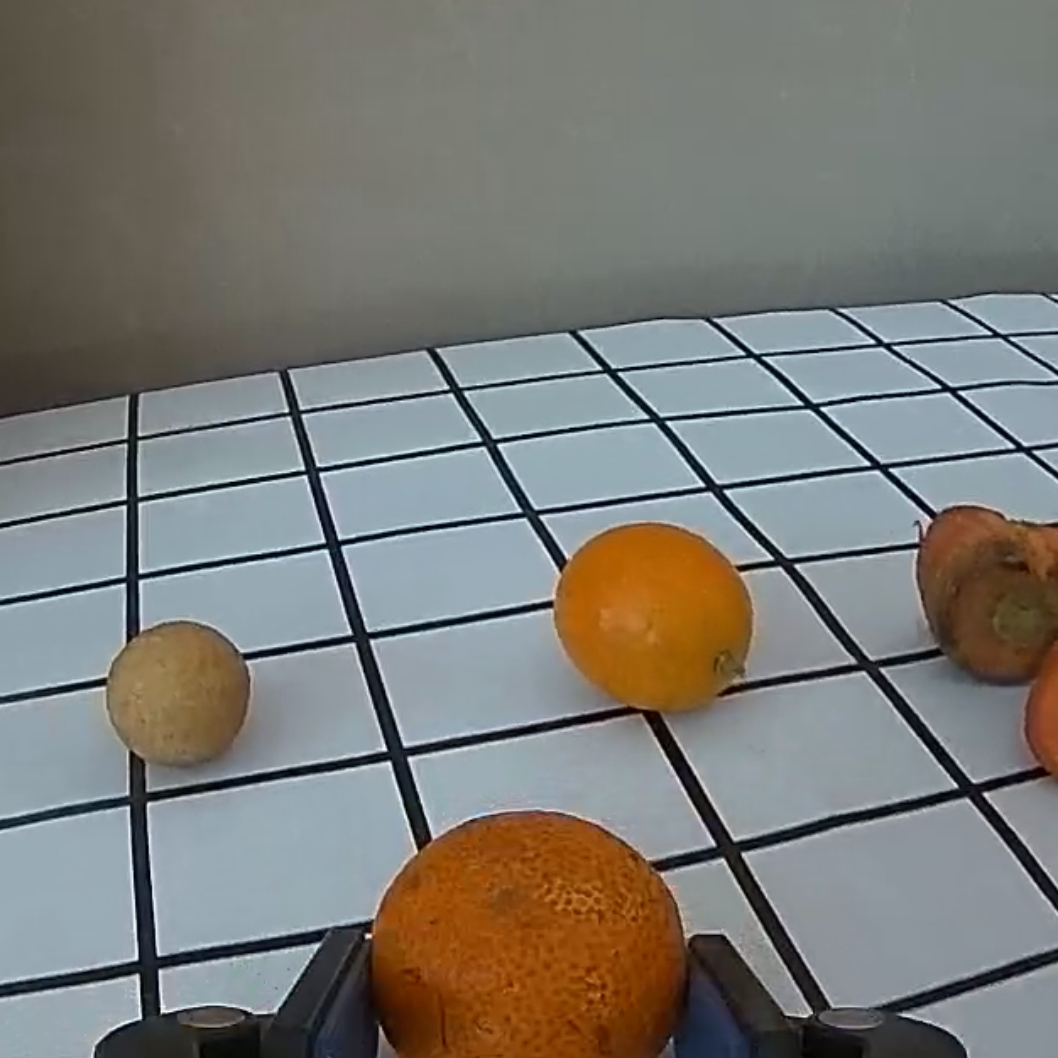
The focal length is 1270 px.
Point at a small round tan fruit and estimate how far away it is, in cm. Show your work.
Pixel: (178, 687)
Endpoints: (177, 621), (177, 766)
Size in pixels = 766 − 621 = 145 px
True size ≈ 2.5 cm
Distance from the camera = focal length × true size / size in pixels = 1270 × 2.5 / 145 = 21.9 cm
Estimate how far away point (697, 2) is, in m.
0.37
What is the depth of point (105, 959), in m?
0.18
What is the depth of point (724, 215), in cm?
41.7
